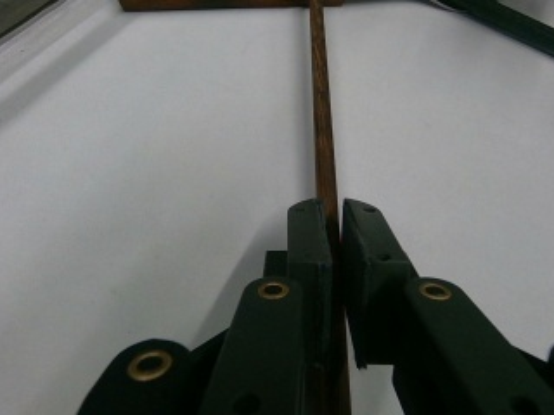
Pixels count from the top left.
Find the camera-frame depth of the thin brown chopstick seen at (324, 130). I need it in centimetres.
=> The camera is 13.7 cm from the thin brown chopstick seen at (324, 130).
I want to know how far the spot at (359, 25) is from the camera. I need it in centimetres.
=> Close to 16.9 cm.
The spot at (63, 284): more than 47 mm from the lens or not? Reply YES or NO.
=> YES.
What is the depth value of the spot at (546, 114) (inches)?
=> It's about 5.9 in away.
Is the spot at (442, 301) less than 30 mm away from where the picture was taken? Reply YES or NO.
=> NO.
